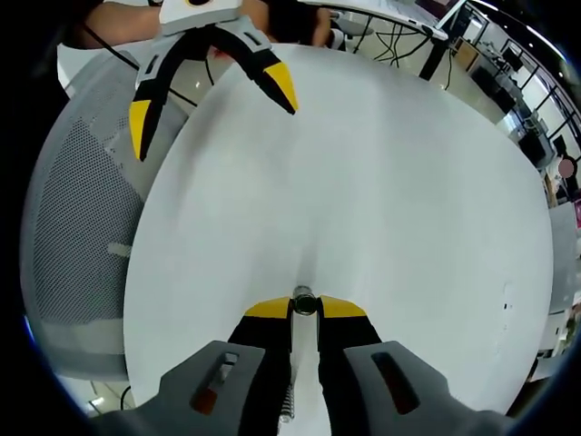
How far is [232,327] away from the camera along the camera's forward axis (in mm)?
152

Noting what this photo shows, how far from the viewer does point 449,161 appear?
226 mm

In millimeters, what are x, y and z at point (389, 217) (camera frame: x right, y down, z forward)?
(99, 3, 192)

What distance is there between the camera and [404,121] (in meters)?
0.242

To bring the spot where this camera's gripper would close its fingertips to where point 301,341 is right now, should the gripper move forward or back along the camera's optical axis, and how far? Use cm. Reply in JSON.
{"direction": "forward", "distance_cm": 2.6}

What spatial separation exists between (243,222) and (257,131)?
117mm

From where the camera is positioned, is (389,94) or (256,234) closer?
(256,234)

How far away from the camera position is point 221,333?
149 millimetres

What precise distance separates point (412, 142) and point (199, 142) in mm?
294

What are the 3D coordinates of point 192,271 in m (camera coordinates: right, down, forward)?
(-0.107, 0.056, 0.166)

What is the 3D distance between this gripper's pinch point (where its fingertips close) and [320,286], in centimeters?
4.6

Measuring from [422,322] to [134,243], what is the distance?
0.348 metres

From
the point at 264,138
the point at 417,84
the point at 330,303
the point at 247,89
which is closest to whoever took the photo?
the point at 330,303

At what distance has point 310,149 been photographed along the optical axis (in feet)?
0.701

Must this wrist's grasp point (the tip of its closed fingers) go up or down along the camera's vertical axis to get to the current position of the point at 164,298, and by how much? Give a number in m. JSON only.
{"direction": "down", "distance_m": 0.027}

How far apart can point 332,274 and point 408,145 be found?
204mm

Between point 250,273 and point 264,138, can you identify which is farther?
point 264,138

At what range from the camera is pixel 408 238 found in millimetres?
186

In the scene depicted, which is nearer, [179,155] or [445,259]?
[445,259]

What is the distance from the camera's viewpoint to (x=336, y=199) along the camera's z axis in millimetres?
196

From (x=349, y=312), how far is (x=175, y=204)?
202 mm

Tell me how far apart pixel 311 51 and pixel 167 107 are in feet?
1.016

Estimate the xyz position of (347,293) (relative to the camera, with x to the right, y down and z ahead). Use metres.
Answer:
(0.046, 0.074, 0.167)

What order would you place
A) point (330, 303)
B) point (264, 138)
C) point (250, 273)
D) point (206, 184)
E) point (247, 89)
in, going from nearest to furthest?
point (330, 303)
point (250, 273)
point (206, 184)
point (264, 138)
point (247, 89)

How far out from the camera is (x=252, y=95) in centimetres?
24.3

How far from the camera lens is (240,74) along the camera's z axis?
10.35 inches

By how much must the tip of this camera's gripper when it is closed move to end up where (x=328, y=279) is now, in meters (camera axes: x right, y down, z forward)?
(0.024, -0.002, 0.045)
